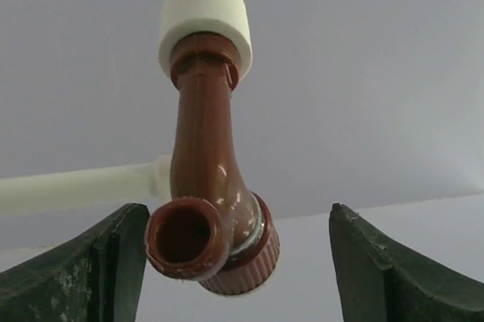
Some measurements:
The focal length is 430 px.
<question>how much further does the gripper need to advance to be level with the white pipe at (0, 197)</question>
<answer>7 centimeters</answer>
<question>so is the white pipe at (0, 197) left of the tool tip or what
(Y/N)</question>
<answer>Y</answer>
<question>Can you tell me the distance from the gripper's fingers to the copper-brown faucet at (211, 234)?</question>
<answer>5 centimeters</answer>
